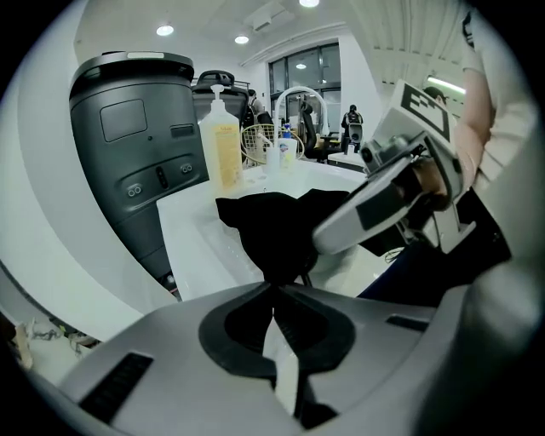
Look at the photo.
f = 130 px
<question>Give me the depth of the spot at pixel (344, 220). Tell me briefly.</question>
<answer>Looking through the camera, the spot at pixel (344, 220) is about 9.0 centimeters away.</answer>
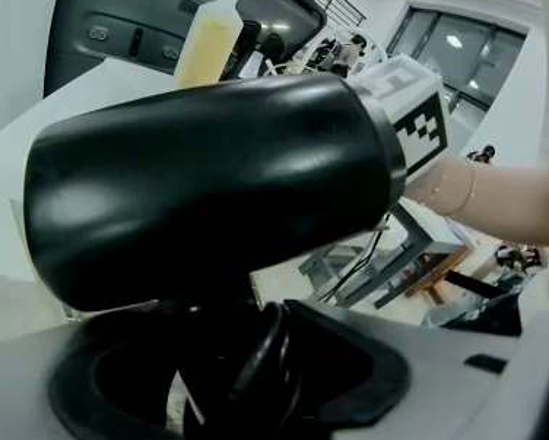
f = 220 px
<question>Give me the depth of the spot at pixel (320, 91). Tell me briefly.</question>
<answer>Looking through the camera, the spot at pixel (320, 91) is about 6.8 centimeters away.</answer>
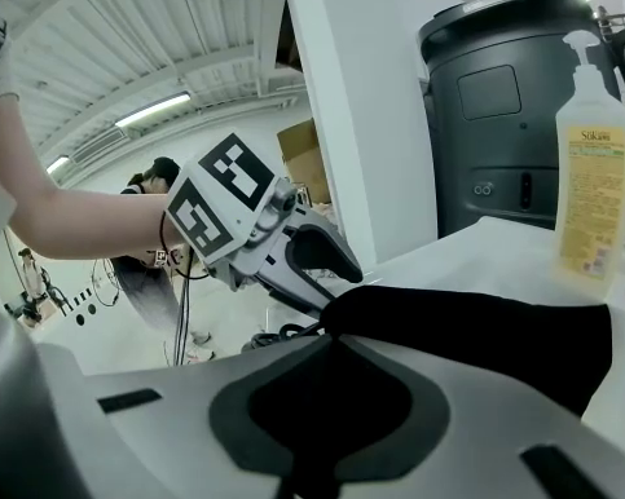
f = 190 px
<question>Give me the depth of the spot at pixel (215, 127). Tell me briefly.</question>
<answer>Looking through the camera, the spot at pixel (215, 127) is about 311.2 centimeters away.</answer>
